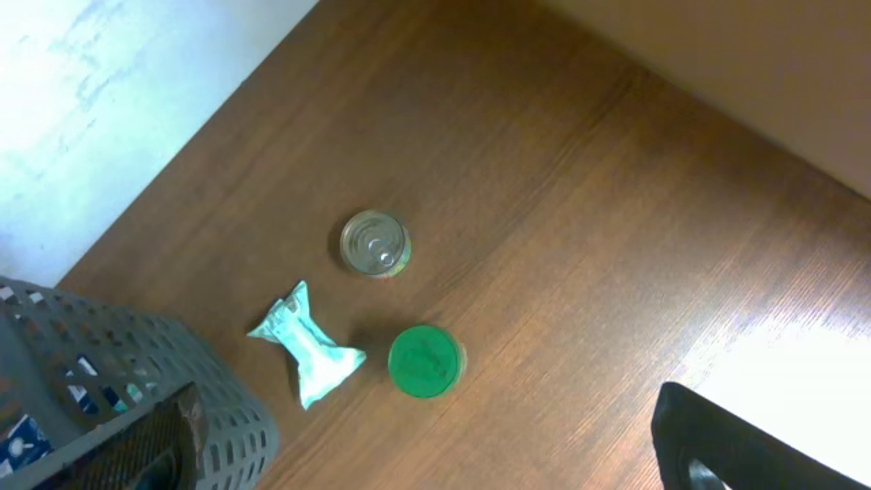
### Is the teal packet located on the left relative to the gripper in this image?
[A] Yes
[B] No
A

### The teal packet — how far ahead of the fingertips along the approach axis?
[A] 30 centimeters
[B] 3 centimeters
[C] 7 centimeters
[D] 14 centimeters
A

